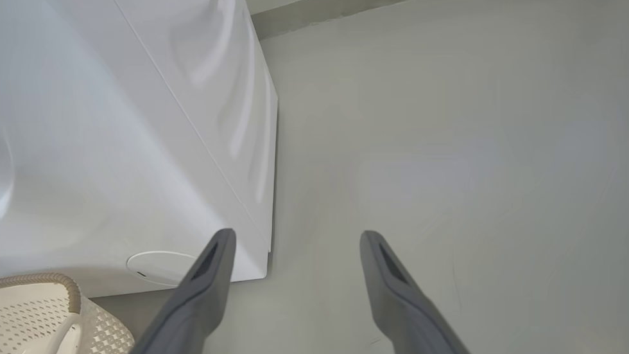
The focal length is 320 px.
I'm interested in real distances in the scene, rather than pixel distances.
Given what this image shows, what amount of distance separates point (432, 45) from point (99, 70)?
26.05 inches

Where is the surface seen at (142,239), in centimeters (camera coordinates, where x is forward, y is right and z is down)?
(31.8, -18.1, 6.6)

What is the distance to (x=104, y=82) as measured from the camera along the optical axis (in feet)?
0.603

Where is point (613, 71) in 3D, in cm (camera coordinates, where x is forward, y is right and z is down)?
(52.1, 47.7, -16.8)

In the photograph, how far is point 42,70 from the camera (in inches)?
6.81

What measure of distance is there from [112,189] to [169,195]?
0.159ft

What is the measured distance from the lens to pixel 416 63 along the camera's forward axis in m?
0.656

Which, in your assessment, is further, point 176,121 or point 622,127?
point 622,127

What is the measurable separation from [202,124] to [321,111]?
0.364 meters

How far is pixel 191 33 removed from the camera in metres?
0.303

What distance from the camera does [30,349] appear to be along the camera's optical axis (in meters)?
0.438

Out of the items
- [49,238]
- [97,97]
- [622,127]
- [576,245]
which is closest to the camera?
[97,97]

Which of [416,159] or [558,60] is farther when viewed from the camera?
[558,60]

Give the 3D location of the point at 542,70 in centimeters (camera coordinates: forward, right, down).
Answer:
(56.1, 38.7, -18.1)

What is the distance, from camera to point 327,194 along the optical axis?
498 millimetres

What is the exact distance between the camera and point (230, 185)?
0.343 metres

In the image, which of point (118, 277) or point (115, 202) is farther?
point (118, 277)

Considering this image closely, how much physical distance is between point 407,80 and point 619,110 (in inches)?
12.47

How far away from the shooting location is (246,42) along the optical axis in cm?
49.7

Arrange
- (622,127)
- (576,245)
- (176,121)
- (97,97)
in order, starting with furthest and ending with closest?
1. (622,127)
2. (576,245)
3. (176,121)
4. (97,97)

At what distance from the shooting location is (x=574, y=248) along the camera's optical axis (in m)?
0.366

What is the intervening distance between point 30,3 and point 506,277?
1.531 feet

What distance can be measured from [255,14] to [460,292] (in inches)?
31.32
